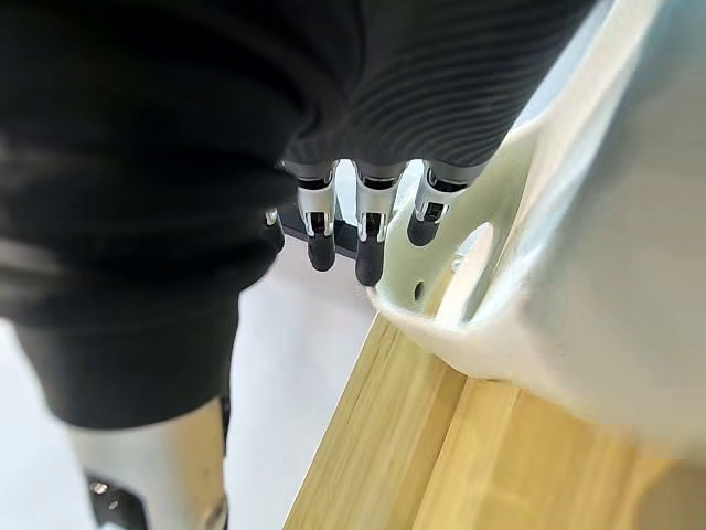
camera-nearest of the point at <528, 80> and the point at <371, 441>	The point at <528, 80>
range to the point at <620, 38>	44 millimetres
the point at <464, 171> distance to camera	95 millimetres
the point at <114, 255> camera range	45 millimetres
